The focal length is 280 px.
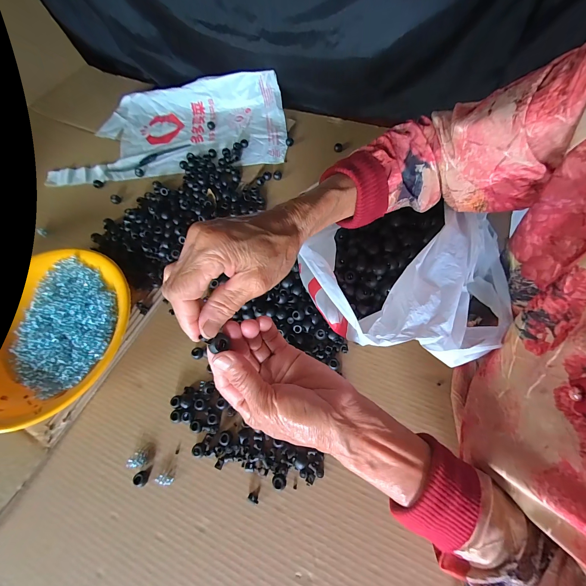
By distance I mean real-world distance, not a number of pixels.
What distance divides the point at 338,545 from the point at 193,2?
2.795ft

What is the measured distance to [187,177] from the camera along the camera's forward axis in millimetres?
514

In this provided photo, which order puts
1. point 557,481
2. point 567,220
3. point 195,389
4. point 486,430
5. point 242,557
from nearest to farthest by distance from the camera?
point 557,481 → point 567,220 → point 486,430 → point 242,557 → point 195,389

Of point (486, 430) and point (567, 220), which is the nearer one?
point (567, 220)

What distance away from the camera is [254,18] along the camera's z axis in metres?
0.500

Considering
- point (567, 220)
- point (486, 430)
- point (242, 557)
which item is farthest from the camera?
point (242, 557)

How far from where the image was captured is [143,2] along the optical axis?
0.546 meters

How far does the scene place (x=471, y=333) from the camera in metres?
0.298

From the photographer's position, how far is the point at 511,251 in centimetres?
27.5

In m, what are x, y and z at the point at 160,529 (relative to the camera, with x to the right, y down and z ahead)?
(-0.142, 0.254, 0.301)

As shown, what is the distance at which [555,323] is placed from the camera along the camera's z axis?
0.723 feet

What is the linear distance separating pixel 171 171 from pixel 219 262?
464mm

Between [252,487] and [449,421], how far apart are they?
23.6cm

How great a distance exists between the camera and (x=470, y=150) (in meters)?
0.254

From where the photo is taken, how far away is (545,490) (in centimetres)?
18.2

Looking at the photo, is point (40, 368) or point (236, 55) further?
point (236, 55)

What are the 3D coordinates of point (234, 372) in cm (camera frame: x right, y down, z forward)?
(-4.2, 5.8, 20.3)

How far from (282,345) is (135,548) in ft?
0.899

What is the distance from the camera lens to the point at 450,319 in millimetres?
254

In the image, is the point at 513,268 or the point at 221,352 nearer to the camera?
the point at 221,352

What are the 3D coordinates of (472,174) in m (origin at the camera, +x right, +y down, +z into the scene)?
(0.167, -0.110, 0.262)

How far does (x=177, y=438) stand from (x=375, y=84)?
65.0cm

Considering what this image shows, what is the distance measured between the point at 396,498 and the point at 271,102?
68.5 centimetres
